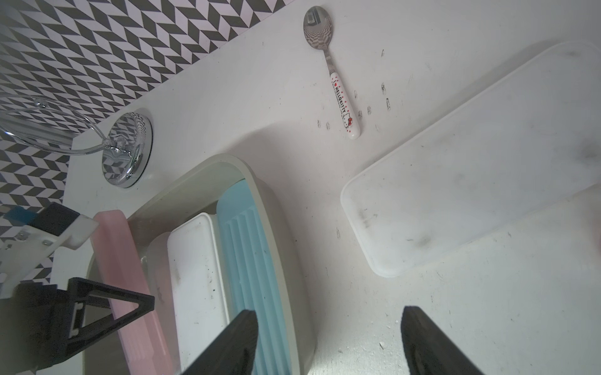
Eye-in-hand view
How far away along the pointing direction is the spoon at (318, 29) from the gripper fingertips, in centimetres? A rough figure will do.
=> 26 centimetres or so.
